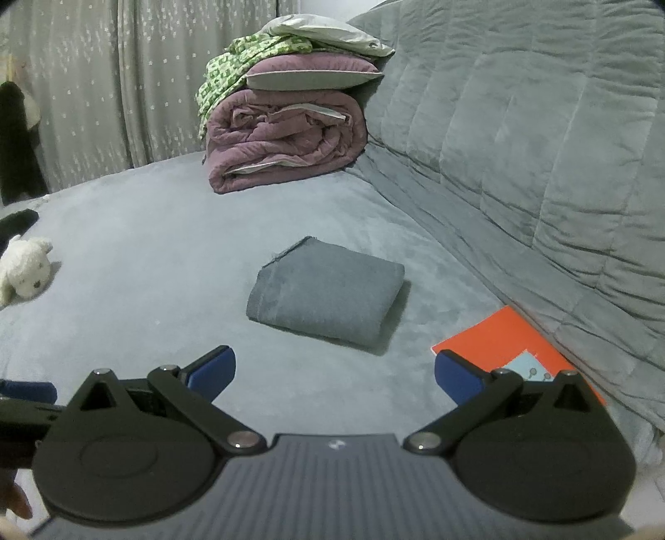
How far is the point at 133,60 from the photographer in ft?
4.687

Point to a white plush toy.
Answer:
[25, 270]

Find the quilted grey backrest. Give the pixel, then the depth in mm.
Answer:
(520, 146), 418 mm

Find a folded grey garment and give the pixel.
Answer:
[328, 293]

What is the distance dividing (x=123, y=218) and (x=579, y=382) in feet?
3.222

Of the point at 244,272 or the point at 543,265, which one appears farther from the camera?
the point at 244,272

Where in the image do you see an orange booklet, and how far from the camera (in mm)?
(515, 345), 363 mm

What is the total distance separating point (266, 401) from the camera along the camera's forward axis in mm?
326

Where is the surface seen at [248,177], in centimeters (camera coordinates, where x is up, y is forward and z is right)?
(29.1, 85.7, -25.7)

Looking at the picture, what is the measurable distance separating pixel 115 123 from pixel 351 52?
1.936m

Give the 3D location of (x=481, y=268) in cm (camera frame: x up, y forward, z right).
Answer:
(1.3, 48.3, 24.5)

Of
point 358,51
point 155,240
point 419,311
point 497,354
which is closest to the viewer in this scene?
point 497,354

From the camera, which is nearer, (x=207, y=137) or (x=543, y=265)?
(x=543, y=265)

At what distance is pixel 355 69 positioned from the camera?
779mm

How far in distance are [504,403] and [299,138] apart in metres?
0.932

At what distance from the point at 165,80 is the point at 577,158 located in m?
2.409

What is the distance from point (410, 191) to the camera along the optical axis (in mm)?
701

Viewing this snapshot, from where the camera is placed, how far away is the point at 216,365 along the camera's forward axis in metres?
0.107

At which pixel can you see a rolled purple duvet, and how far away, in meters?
[287,141], 0.864 meters

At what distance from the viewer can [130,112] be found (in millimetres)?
1634

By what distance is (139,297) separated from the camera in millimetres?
469

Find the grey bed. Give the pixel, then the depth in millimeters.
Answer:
[146,249], 597 millimeters

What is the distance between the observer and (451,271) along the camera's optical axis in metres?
0.501
